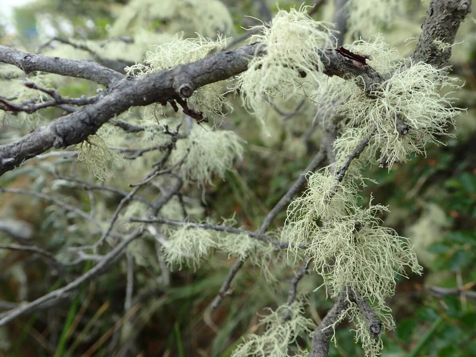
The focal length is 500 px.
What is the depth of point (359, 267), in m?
0.33
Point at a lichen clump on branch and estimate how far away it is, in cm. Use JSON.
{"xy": [283, 60], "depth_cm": 29.4}
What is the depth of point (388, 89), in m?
0.34
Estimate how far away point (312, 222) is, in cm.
34.3
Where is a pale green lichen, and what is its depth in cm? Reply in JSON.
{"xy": [405, 106], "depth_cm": 32.2}
